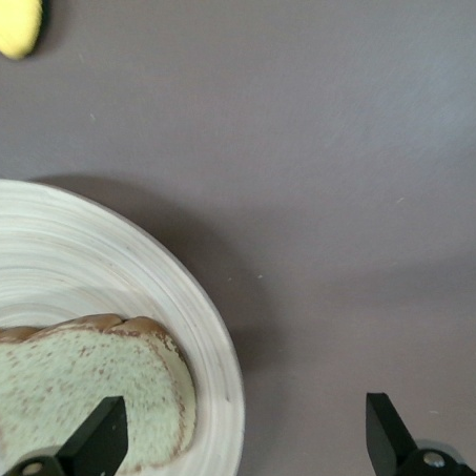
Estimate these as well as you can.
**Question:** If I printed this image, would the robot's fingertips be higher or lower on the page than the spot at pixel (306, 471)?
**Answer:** higher

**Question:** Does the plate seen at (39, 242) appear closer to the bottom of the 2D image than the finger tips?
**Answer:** no

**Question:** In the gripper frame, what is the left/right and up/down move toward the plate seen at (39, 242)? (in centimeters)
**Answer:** left: 13.3 cm, then up: 5.7 cm

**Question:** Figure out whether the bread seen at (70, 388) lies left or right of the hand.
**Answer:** left

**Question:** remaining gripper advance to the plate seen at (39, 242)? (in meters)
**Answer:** 0.093 m

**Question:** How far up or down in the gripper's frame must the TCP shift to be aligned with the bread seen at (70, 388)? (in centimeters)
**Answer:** down: 3.8 cm

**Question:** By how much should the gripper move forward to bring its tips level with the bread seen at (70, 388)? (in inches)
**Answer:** 3.7 in

